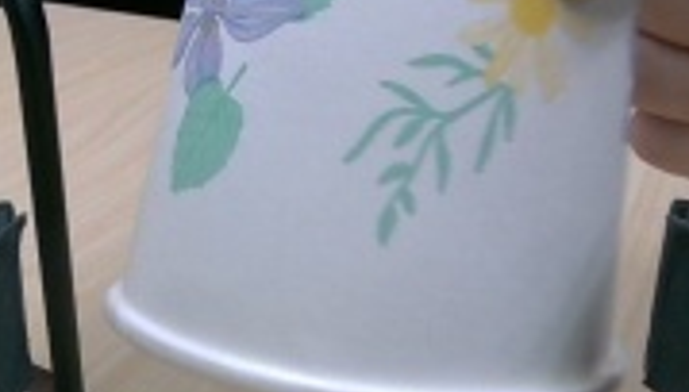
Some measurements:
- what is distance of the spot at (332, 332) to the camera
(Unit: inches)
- About 3.7 in.
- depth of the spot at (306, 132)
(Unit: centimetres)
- Close to 9.4 cm.
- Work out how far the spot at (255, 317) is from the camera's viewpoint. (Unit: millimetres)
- Somewhere near 96 mm.
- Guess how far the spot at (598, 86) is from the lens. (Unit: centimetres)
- About 10.1 cm.
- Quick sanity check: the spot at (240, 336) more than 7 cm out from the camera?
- yes
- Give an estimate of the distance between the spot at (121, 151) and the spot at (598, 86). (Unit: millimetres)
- They're about 319 mm apart.
